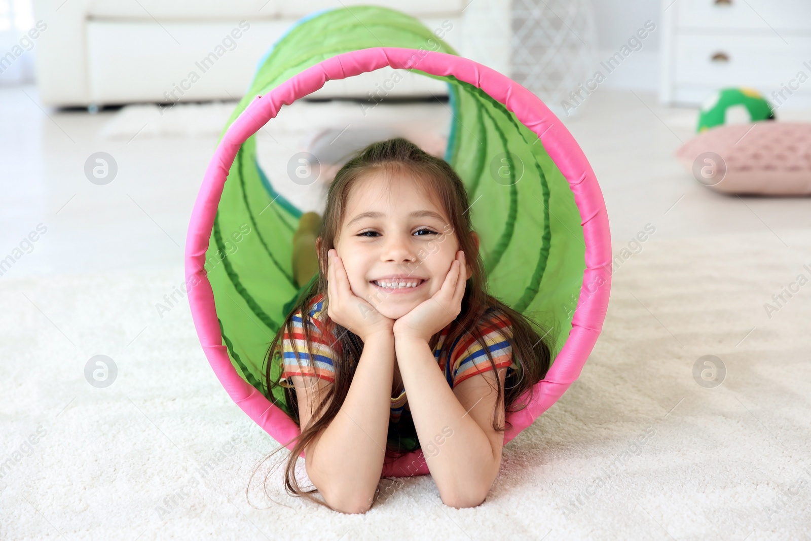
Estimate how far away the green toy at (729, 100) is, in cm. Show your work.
Opposite edges: (697, 125), (774, 112)
Real size ≈ 29.1 cm
Size in the image = √((774 - 697)² + (125 - 112)²) = 78 px
Focal length ≈ 720 px
Depth = focal length × real size / size in the image = 720 × 29.1 / 78 = 268.6 cm
